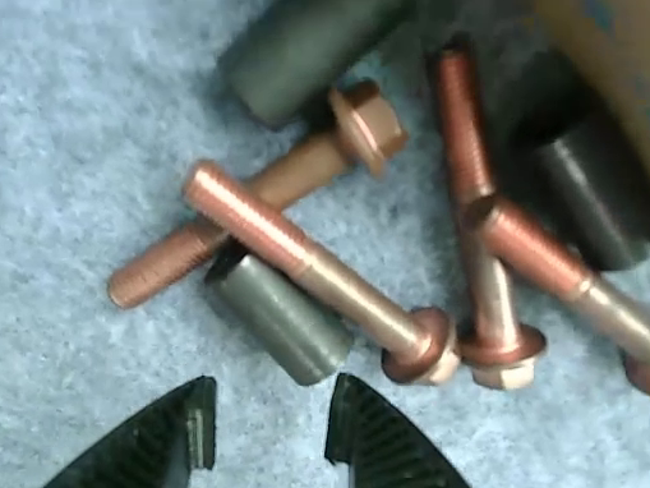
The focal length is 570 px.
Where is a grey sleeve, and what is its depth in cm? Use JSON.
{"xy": [281, 317], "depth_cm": 12.3}
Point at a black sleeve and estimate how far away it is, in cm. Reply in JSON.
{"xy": [593, 193], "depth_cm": 11.3}
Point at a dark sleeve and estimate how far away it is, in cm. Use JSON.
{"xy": [312, 30], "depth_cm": 10.2}
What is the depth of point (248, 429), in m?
0.156
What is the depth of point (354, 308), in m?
0.124
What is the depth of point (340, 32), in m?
0.102
